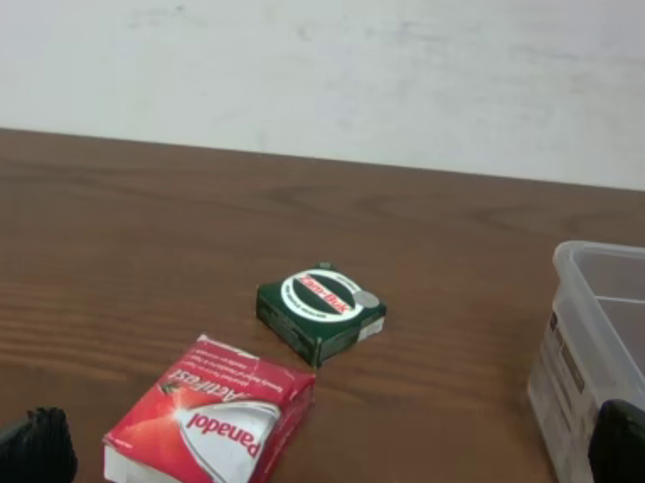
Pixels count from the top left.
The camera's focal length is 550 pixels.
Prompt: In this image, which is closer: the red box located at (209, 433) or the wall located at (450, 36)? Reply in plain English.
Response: Pretty sure it's the red box.

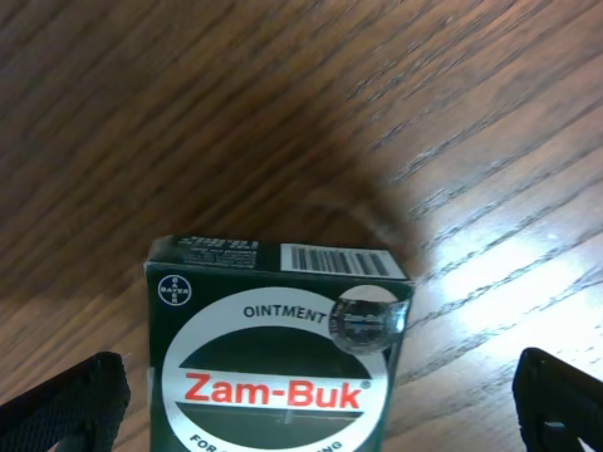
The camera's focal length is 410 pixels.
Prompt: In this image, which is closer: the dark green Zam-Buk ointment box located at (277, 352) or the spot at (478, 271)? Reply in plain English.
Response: Pretty sure it's the dark green Zam-Buk ointment box located at (277, 352).

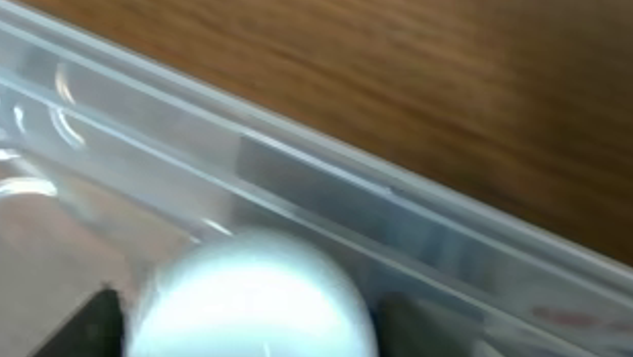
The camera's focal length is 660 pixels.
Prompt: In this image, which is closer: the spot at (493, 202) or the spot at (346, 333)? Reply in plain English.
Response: Pretty sure it's the spot at (346, 333).

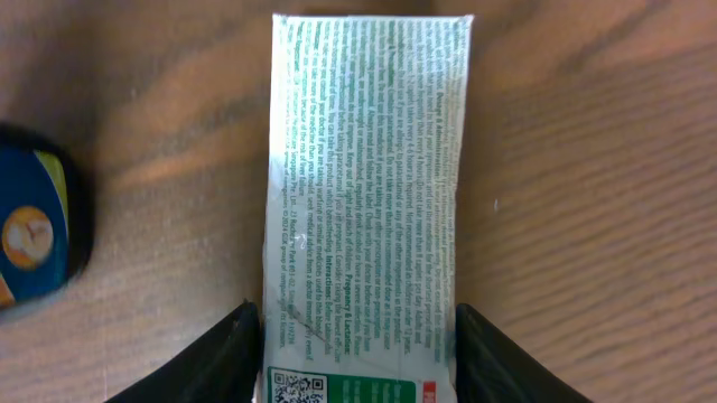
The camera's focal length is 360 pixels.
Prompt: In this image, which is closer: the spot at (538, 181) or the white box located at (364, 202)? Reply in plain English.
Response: Pretty sure it's the white box located at (364, 202).

